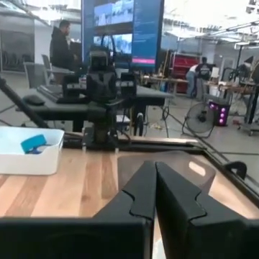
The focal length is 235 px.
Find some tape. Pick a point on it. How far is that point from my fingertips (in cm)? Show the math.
Where the fingertips would meet: pixel (154, 170), depth ~ 10.9 cm
Tape: pixel (33, 145), depth ~ 61.3 cm
Ahead = object depth - fingertip depth = 61.3 - 10.9 = 50.4 cm
Right of the fingertips ~ -26.9 cm
Down from the fingertips ~ 1.8 cm
Straight-line distance = sqrt(ahead**2 + right**2 + down**2) = sqrt(50.4**2 + (-26.9)**2 + 1.8**2) = 57.2 cm
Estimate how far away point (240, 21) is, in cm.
517.1
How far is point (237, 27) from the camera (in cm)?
518.6
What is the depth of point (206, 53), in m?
5.408
